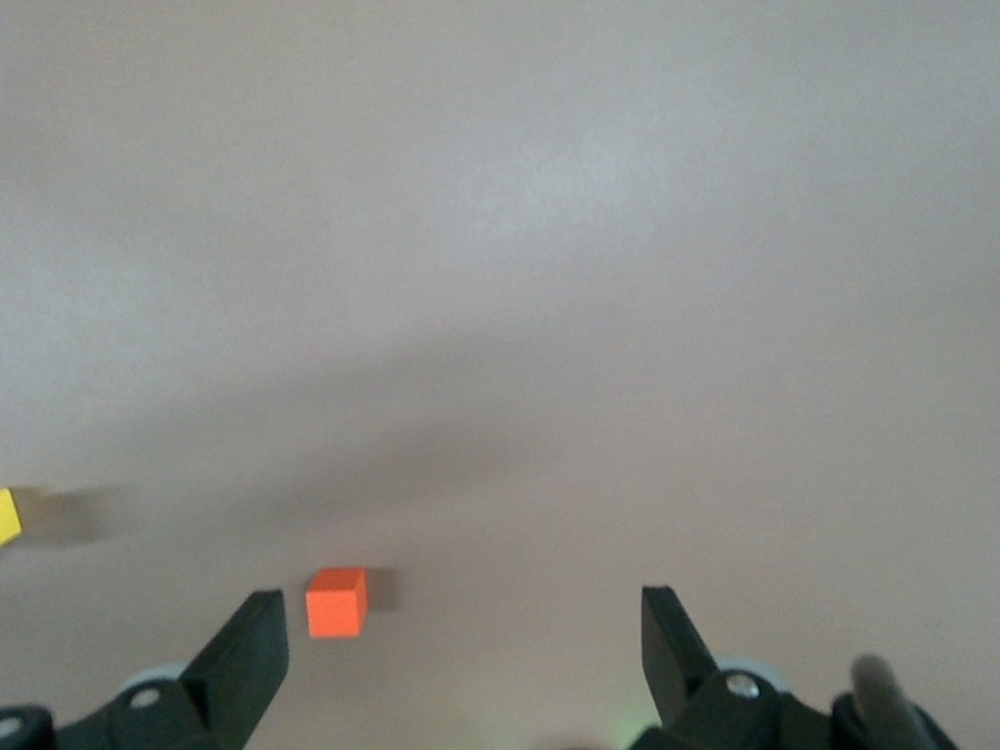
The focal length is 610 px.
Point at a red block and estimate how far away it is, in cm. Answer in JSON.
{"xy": [338, 589], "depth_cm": 60.7}
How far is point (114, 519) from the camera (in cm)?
62.8
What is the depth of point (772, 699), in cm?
10.1
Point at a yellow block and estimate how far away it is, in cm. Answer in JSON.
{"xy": [8, 511], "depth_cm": 61.0}
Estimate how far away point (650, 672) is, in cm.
14.6
